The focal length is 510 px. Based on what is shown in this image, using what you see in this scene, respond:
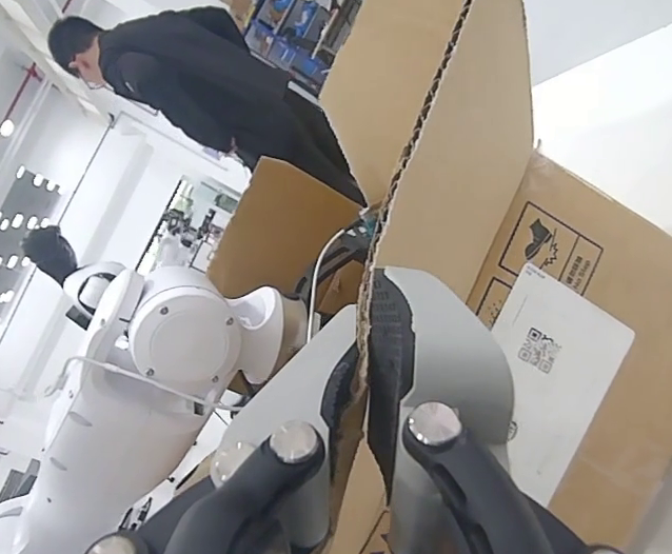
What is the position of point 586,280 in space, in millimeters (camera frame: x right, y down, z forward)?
(107, 2, 212)

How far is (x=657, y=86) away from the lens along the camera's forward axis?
44.2cm

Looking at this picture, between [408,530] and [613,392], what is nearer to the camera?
[408,530]

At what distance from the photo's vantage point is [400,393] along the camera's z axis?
97mm

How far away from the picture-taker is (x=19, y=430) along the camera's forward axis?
6.150m

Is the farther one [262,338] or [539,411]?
[262,338]

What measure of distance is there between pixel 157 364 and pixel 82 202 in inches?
257.83

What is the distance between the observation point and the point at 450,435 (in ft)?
0.261

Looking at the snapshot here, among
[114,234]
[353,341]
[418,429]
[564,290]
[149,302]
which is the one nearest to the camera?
[418,429]

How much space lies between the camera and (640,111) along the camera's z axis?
1.475 ft

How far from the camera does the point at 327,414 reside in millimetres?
93

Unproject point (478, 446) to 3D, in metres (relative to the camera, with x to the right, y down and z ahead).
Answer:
(0.023, 0.028, 0.080)

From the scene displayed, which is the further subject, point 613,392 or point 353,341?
point 613,392

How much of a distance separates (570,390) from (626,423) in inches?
1.40

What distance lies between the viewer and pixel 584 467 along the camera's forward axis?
0.215 meters

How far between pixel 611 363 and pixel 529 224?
75 mm

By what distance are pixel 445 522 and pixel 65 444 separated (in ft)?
1.196

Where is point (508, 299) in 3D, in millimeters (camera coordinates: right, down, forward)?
(70, 10, 206)

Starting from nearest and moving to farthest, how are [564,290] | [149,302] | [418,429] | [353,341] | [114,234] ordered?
[418,429]
[353,341]
[564,290]
[149,302]
[114,234]

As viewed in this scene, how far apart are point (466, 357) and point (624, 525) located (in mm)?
198

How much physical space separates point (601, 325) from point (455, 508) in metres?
0.172

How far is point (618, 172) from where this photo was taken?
441 millimetres

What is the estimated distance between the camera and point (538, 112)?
2.067 ft
